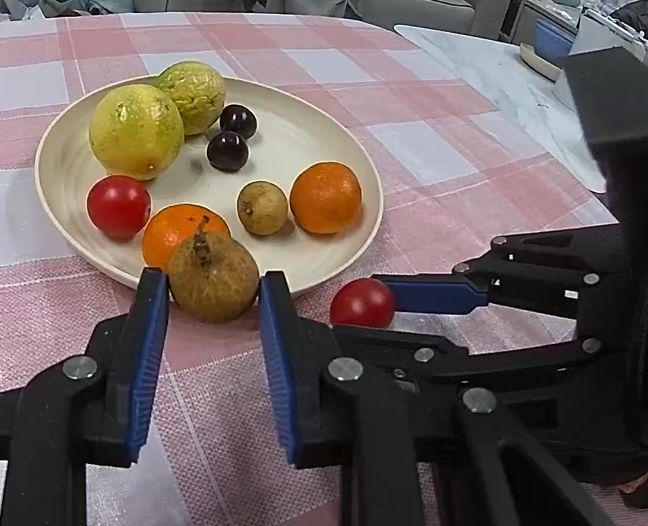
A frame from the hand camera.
Point (x=274, y=517) — depth? -> 15.1 centimetres
Measure the straight-line distance from point (x=131, y=407) to point (x=510, y=214). -> 32.3 centimetres
how far away is point (x=440, y=3) from point (x=60, y=149) -> 149.2 centimetres
Depth of point (x=60, y=149) from the viewer? -> 21.4 centimetres
